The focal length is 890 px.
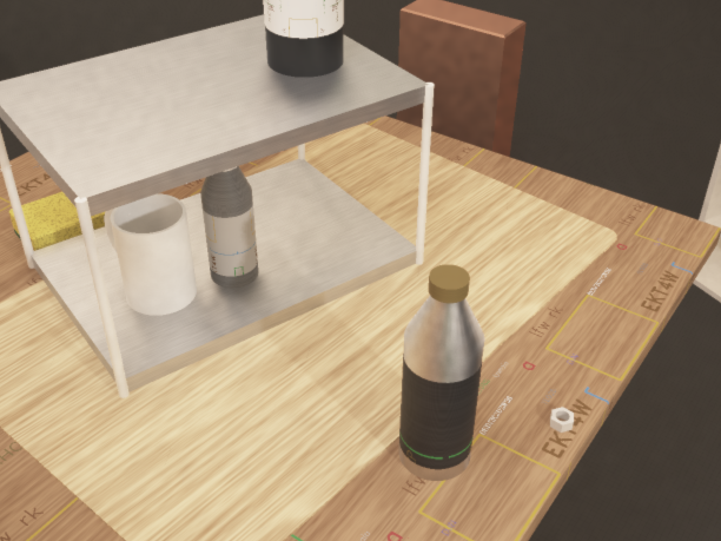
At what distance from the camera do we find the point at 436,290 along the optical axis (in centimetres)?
64.8

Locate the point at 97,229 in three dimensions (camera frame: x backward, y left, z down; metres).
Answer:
(-0.999, 0.293, -0.046)

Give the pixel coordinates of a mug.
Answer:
(153, 255)

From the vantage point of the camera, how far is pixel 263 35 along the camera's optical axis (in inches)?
36.98

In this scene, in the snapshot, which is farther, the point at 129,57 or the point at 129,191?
the point at 129,57

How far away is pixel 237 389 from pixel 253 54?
1.101ft

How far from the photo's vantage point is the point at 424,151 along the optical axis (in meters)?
0.892

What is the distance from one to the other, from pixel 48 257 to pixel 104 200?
0.941 ft

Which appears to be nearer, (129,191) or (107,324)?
(129,191)

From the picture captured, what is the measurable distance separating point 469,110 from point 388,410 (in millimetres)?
1389

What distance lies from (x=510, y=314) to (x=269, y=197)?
32.3cm

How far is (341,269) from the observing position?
0.944m

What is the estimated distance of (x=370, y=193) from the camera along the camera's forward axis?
1.091 m

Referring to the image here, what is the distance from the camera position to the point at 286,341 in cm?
88.1

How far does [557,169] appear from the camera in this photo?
2.304 meters

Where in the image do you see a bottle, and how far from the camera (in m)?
(230, 228), 0.872 m

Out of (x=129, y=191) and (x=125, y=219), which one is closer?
(x=129, y=191)

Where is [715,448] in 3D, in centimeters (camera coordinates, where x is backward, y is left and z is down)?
(-156.5, -62.5, 31.3)

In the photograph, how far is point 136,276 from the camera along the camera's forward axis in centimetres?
85.6
